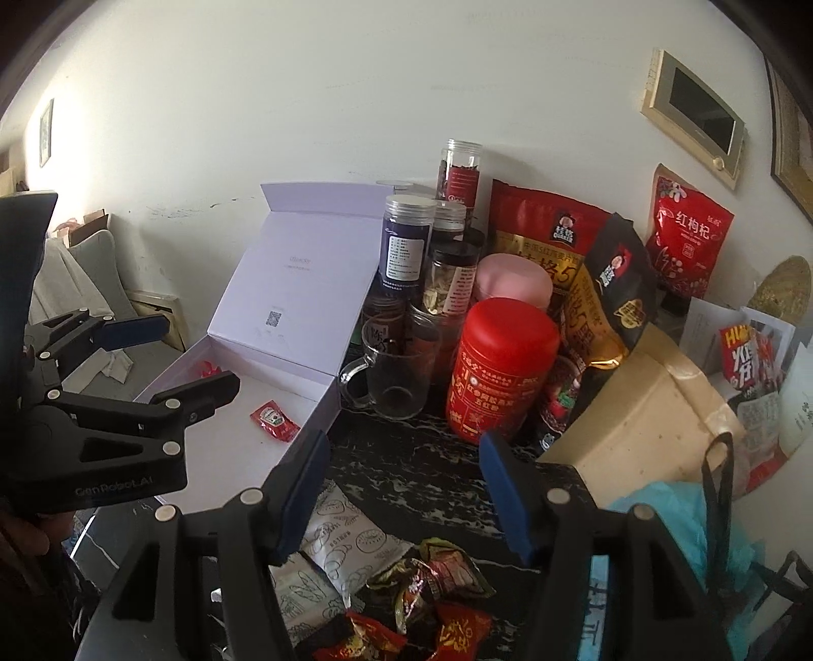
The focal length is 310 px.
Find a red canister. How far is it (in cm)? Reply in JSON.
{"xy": [509, 342], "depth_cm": 27.4}
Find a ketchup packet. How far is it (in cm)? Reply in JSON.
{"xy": [269, 416], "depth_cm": 34.4}
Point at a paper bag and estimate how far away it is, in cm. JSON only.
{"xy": [656, 416], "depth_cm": 23.4}
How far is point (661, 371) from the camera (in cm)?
23.9
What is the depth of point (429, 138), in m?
0.400
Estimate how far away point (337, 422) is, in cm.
36.8
